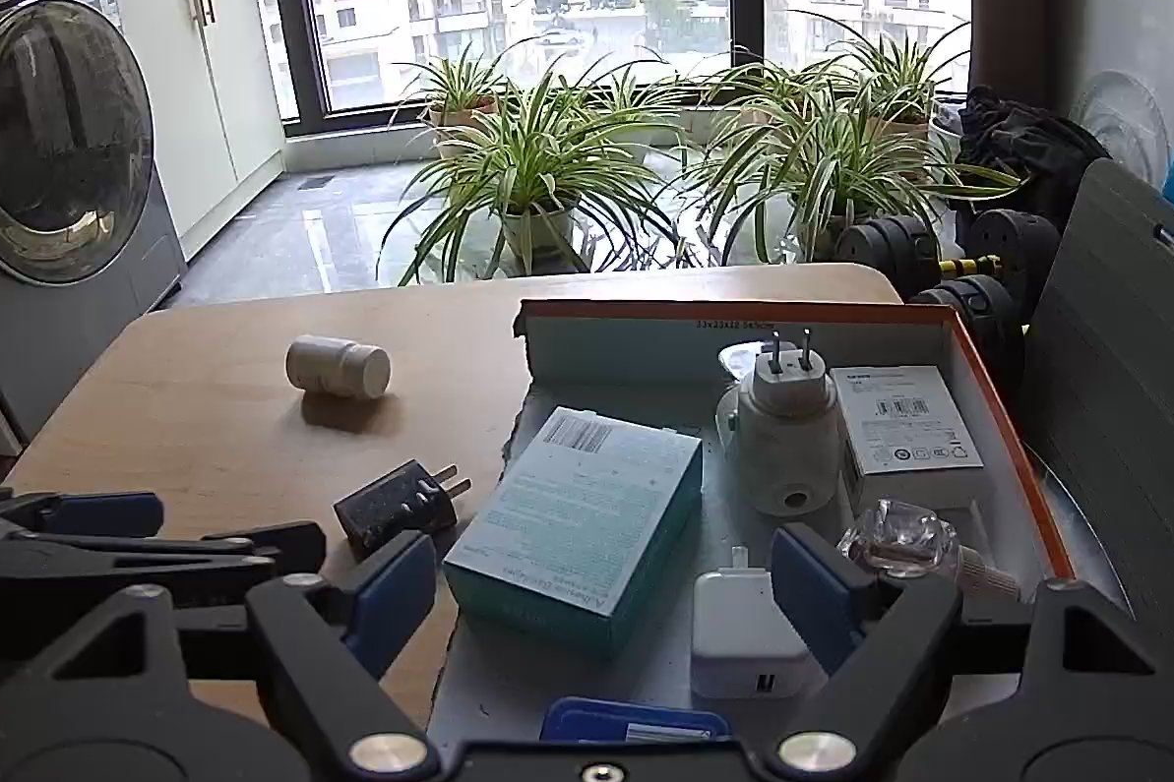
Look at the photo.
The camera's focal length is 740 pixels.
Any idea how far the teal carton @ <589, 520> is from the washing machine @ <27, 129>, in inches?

46.2

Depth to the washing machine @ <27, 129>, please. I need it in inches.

33.9

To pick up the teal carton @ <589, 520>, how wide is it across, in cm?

7.5

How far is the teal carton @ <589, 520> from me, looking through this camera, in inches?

10.8

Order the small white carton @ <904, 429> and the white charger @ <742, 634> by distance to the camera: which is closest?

white charger

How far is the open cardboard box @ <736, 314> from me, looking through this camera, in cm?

36.9

